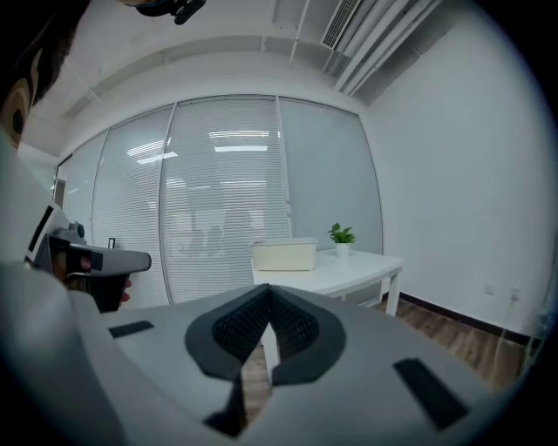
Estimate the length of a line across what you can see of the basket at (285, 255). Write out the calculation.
Actual size ≈ 32.1 cm
Edges: (252, 254), (316, 254)
Size in the image = 316 − 252 = 64 px
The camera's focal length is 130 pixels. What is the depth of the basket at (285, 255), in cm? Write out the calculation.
Distance from the camera = focal length × actual size / size in the image = 130 × 32.1 / 64 = 65.2 cm
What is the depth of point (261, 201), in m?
1.03
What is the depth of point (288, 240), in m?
0.86
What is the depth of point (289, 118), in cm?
110.5
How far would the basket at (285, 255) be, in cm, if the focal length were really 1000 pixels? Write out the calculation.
Distance from the camera = focal length × actual size / size in the image = 1000 × 32.1 / 64 = 501.6 cm
